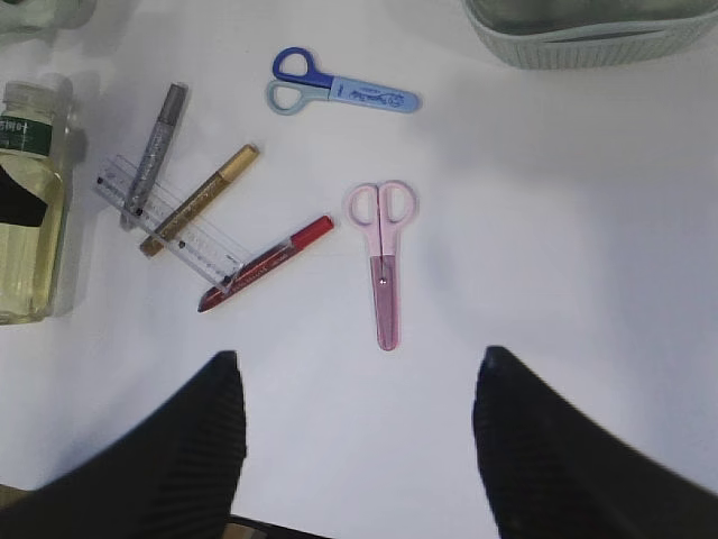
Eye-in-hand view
Input: Please say distance from gripper finger tip until the blue scissors at (315, 84). (in centimetres) A rough figure will do. Answer in JSON.
Output: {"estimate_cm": 35}
Input: Which direction, left or right, aligns the end effector with the pink scissors at (383, 229)? Answer in JSON.
Output: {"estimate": "right"}
Input: Along the gripper's axis, how far is the pink scissors at (383, 229) ahead of the jaws in centimetres? A rough figure will do. Answer in JSON.
Output: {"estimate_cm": 28}
